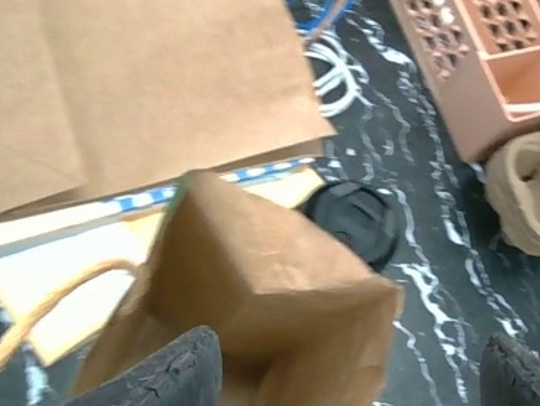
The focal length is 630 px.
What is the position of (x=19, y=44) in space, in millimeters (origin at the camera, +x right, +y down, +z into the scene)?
(-184, -116, 514)

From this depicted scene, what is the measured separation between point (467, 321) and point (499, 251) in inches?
3.16

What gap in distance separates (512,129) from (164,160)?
0.986ft

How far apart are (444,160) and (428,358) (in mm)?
194

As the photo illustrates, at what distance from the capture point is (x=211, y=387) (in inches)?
5.47

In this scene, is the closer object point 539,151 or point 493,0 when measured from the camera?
point 539,151

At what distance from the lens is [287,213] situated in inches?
11.22

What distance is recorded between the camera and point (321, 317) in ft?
0.977

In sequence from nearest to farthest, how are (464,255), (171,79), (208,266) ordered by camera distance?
(208,266), (171,79), (464,255)

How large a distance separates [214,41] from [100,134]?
12.3cm

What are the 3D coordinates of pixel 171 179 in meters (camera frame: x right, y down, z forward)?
(-0.072, -0.017, 0.501)

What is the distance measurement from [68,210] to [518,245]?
14.59 inches

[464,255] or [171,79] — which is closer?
[171,79]

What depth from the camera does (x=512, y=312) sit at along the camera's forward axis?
55.9cm

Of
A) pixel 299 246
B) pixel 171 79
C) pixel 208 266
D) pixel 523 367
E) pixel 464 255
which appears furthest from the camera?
pixel 464 255

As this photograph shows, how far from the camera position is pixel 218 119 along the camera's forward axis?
521 mm

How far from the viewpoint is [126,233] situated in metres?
0.515

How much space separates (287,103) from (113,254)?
0.182m

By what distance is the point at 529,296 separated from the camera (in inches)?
22.35

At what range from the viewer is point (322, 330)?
1.036ft

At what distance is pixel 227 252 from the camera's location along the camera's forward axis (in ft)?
0.971

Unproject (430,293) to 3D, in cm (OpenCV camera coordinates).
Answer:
(14.5, 8.1, 55.2)

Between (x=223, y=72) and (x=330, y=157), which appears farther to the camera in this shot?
(x=330, y=157)
